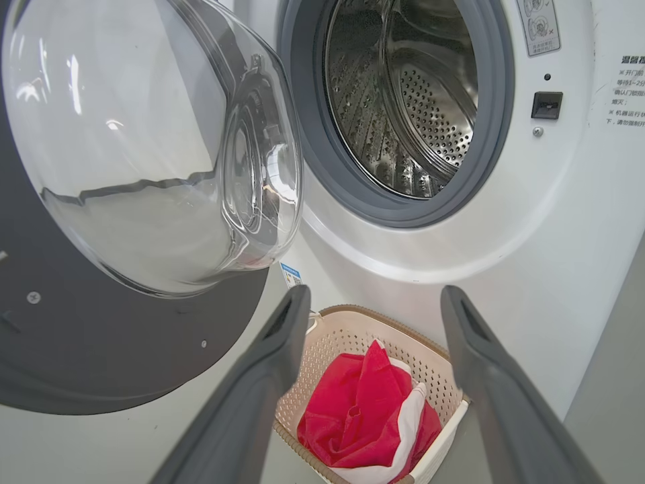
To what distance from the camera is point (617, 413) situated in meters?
0.458

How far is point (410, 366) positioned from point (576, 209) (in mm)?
358

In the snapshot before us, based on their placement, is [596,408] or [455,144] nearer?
[596,408]

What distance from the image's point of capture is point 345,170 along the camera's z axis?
547 millimetres

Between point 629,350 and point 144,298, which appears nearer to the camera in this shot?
point 144,298

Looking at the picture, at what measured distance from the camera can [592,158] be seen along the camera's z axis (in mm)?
243

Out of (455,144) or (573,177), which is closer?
(573,177)

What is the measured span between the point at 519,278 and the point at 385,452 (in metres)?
0.258

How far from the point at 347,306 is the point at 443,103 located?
0.445 metres

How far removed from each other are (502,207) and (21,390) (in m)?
0.427

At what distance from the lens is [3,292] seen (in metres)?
0.210

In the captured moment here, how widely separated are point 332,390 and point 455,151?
0.511 meters

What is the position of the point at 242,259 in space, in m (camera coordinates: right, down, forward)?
(-0.079, 0.018, 0.343)

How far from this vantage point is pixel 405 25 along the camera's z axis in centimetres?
59.0

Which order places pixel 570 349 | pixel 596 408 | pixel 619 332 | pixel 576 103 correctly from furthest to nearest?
1. pixel 619 332
2. pixel 596 408
3. pixel 570 349
4. pixel 576 103

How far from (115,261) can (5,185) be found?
0.083 meters

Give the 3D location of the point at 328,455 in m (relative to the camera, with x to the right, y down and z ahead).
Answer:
(0.009, 0.275, 0.423)

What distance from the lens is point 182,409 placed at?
0.643 metres

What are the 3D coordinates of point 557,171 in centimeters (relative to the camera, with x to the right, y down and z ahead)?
(21.7, -6.6, 27.8)

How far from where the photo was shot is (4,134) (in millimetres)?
203

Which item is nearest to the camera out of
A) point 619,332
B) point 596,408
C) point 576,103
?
point 576,103

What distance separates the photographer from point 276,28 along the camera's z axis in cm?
45.6

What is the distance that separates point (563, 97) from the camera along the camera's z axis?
254 millimetres
